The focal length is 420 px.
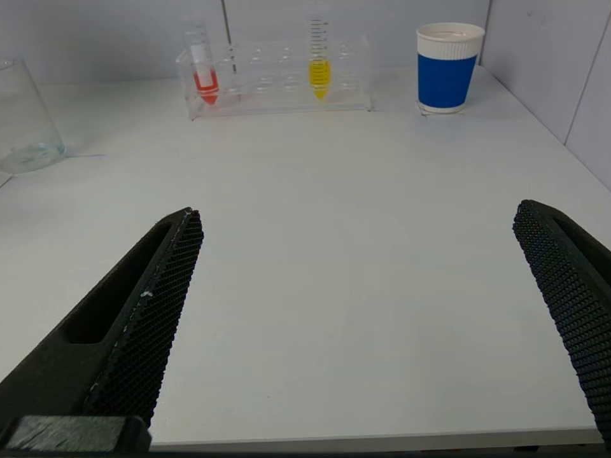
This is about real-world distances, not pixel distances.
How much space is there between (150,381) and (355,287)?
0.22m

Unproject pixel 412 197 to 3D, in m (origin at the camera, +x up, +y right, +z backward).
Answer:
(0.029, 0.098, -0.377)

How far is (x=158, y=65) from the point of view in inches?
26.82

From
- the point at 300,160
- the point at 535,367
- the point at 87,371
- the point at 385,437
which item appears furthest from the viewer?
the point at 300,160

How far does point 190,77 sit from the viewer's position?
0.53 metres

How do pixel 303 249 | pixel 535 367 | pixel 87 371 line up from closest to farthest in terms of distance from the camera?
pixel 87 371 < pixel 535 367 < pixel 303 249

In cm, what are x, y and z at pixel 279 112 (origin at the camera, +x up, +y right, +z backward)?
(15.3, -3.4, -54.7)

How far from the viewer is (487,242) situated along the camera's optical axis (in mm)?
320

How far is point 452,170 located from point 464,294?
168mm

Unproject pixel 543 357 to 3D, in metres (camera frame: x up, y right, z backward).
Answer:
(-0.076, 0.142, -0.237)

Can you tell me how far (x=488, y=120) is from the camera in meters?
0.49

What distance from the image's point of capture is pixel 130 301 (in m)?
0.09

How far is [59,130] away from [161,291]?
1.820ft

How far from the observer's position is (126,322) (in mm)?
83

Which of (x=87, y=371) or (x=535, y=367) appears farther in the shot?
(x=535, y=367)

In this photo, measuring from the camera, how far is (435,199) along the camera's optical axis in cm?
37.1

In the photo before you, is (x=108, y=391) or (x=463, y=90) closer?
(x=108, y=391)

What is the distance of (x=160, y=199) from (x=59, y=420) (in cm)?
35.8

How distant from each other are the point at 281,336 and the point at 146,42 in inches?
22.89

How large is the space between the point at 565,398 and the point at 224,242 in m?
0.26

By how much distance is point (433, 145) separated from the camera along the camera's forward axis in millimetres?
451

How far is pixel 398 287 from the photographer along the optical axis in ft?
0.95

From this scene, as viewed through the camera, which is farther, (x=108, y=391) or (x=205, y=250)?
(x=205, y=250)
